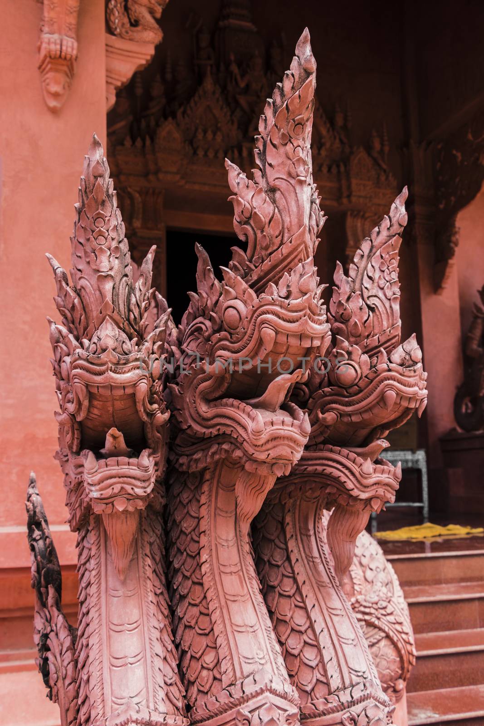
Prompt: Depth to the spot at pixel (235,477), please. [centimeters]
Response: Around 318.6 centimeters.

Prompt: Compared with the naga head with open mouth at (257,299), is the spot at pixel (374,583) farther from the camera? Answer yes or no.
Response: Yes.

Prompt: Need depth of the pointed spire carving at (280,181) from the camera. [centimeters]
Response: Around 300.3 centimeters.

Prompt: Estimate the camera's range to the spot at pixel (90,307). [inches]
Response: Around 116.1 inches.

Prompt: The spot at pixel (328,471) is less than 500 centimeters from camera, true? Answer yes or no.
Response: Yes.

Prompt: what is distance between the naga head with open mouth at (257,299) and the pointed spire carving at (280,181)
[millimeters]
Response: Around 339 millimeters.

